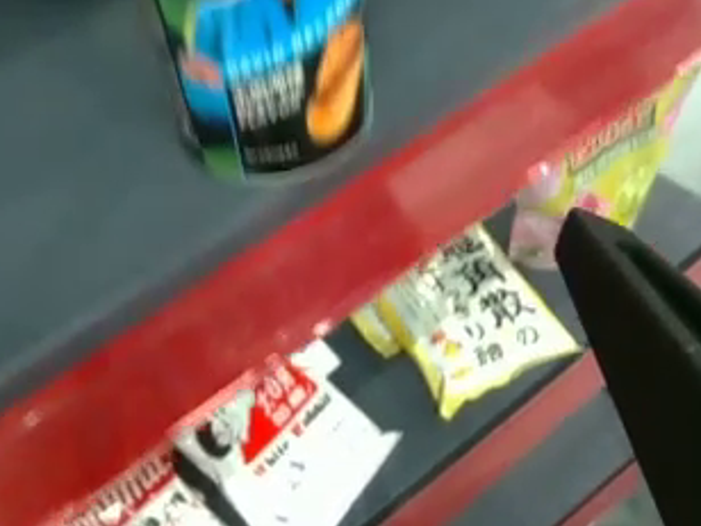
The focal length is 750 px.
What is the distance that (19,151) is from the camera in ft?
0.822

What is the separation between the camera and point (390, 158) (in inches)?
9.43

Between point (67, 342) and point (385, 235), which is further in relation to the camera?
point (385, 235)

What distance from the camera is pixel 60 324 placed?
205 millimetres

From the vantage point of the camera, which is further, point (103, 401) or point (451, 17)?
point (451, 17)

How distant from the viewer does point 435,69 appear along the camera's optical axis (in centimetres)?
25.7

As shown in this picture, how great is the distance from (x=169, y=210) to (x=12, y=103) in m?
0.091

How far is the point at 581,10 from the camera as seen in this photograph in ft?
0.892

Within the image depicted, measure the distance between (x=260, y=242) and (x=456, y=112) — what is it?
0.078 m

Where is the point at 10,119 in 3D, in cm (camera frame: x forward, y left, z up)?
(26.1, 12.5, 5.3)

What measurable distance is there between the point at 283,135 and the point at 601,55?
0.414 feet

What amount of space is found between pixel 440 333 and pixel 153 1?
0.494 m

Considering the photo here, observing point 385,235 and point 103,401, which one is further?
point 385,235

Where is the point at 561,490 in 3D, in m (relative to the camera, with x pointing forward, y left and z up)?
(1.017, -0.262, -0.292)

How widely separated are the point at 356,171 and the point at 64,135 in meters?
0.105

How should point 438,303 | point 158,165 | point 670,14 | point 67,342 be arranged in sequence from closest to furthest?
point 67,342 < point 158,165 < point 670,14 < point 438,303

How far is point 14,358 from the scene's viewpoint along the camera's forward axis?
0.651 ft

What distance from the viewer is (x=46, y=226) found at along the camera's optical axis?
0.228 meters

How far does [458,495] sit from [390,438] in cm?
7.6

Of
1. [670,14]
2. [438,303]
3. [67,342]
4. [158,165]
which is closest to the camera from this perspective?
[67,342]

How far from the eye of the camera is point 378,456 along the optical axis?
1.989 ft

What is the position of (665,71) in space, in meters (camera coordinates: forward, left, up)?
(0.303, -0.115, 0.071)

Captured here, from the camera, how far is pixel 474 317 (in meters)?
0.663
